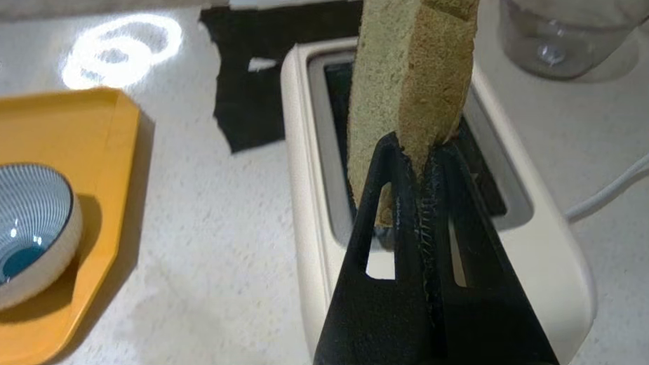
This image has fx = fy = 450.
| distant one of pixel <317, 170>, pixel <342, 15> | Pixel <342, 15> |
| shallower of pixel <173, 227> and pixel <155, 29> | Pixel <173, 227> |
| more distant of pixel <627, 83> / pixel <535, 210> | Pixel <627, 83> |
